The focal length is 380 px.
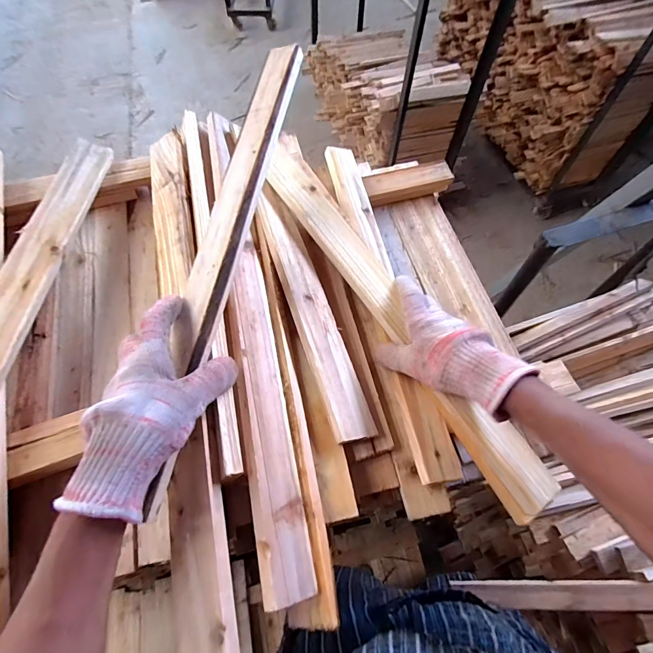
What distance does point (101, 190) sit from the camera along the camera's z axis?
0.496 meters

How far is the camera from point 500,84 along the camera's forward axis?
7.410ft

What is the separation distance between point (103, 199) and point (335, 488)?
0.471m

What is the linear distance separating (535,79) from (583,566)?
232.8 cm

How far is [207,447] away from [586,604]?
731 millimetres

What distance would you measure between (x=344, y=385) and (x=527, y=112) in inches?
97.25

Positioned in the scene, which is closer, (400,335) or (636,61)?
(400,335)

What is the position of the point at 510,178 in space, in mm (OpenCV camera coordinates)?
(1172, -943, 2441)

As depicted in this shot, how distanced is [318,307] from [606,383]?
79.6 cm

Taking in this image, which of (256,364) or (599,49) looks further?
(599,49)

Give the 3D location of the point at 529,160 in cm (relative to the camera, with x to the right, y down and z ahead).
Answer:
(120.2, -98.5, 227.7)

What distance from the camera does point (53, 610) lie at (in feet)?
0.751

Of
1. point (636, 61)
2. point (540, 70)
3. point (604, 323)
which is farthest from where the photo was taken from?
point (540, 70)

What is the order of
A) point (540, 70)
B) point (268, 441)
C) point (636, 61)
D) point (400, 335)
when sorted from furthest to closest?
point (540, 70) → point (636, 61) → point (400, 335) → point (268, 441)

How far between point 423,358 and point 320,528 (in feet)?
0.572

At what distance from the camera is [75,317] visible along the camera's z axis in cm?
44.5

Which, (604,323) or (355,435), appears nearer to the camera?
(355,435)

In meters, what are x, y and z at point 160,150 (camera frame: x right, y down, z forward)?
(-0.212, -0.226, 0.490)

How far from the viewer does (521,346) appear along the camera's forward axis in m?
0.908

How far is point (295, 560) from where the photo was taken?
29.7 centimetres

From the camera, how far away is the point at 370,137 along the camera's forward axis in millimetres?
2143

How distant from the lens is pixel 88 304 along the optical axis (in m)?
0.455

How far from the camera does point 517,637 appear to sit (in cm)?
39.0
